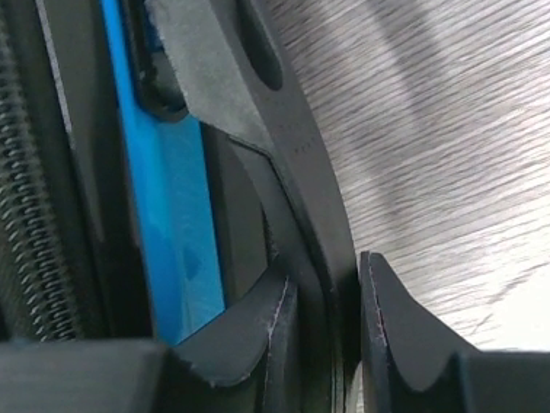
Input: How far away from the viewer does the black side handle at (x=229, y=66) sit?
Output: 0.099 m.
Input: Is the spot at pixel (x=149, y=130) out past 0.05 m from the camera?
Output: Yes.
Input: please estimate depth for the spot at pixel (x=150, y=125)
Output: 0.114 m.
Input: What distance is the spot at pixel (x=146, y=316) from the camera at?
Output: 0.118 m.
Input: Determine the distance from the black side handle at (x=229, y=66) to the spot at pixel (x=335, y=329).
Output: 0.055 m.
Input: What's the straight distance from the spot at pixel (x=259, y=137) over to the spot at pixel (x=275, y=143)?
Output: 0.003 m.
